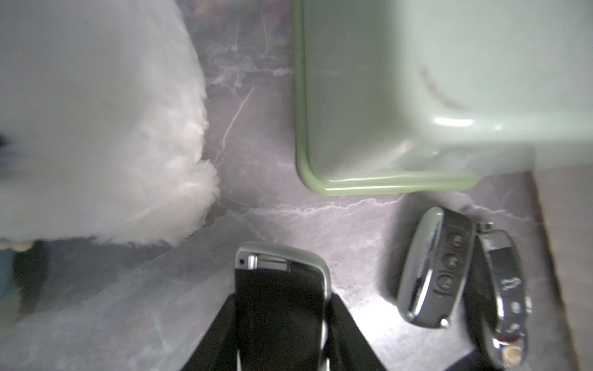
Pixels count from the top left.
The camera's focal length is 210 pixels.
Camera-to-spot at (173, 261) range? That's 0.128 meters.
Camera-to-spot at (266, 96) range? That's 0.133 meters.
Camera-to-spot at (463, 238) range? That's 0.118 meters.
